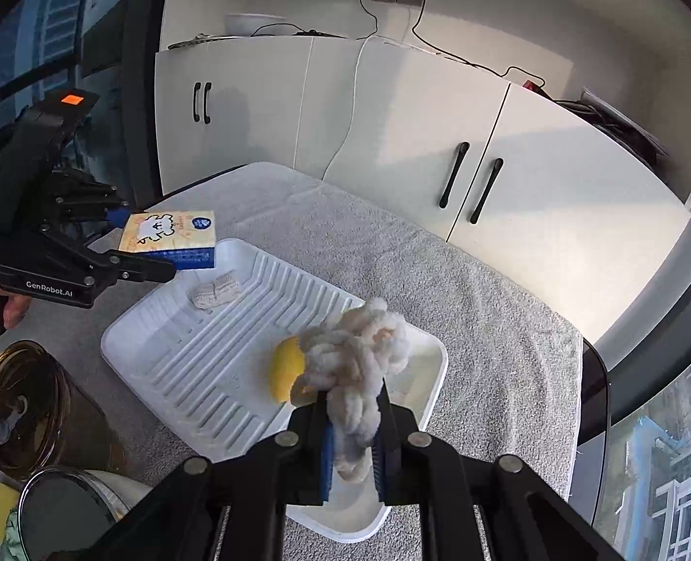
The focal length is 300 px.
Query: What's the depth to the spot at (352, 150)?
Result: 55.8 cm
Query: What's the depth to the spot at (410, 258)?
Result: 41.0 cm
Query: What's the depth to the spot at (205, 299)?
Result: 27.2 cm
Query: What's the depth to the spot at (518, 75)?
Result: 57.7 cm
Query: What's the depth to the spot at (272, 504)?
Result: 4.8 cm
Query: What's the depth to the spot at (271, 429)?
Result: 20.9 cm
